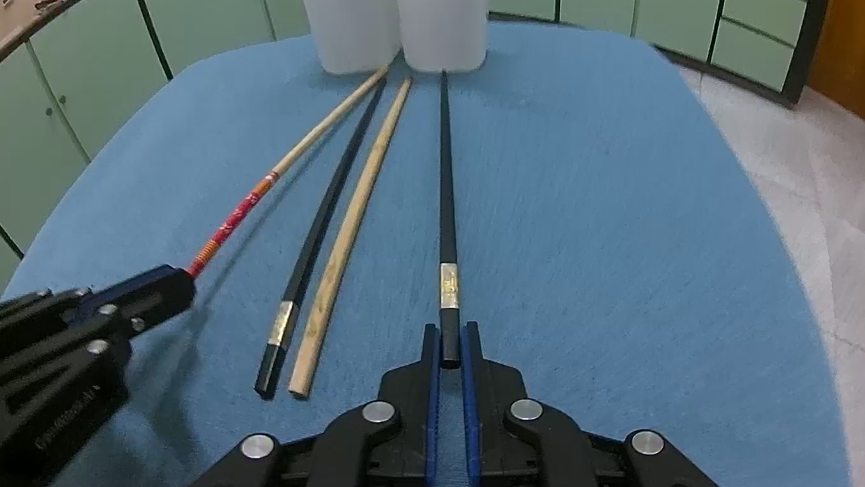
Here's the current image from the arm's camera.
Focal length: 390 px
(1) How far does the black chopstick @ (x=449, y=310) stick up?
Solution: 0.6 inches
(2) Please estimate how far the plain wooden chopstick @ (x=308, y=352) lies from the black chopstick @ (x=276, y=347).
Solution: 0.6 inches
